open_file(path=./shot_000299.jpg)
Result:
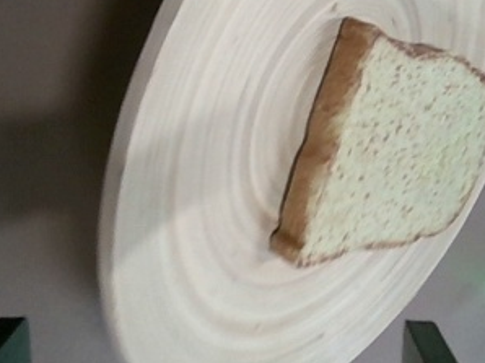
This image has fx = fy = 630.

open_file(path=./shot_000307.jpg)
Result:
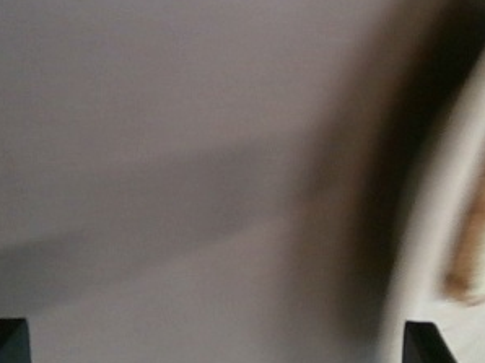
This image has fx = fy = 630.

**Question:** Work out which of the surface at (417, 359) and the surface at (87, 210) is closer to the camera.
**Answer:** That would be the surface at (417, 359).

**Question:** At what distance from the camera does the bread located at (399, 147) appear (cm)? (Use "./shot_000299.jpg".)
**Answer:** About 32 centimetres from the camera.

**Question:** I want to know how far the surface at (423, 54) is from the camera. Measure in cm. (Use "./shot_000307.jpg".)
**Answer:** About 29 centimetres from the camera.

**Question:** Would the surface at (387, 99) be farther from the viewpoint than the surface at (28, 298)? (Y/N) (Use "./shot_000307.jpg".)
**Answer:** Y

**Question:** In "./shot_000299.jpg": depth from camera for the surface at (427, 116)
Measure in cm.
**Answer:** Maybe 33 centimetres.

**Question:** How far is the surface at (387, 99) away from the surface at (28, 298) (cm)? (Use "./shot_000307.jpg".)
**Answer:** roughly 17 centimetres

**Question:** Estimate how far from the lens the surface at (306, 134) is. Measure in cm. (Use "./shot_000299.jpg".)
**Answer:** It's 30 centimetres away.

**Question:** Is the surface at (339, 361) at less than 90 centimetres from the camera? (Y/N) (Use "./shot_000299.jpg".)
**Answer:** Y

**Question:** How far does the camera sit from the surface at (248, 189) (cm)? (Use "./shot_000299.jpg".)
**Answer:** The depth is 28 centimetres.

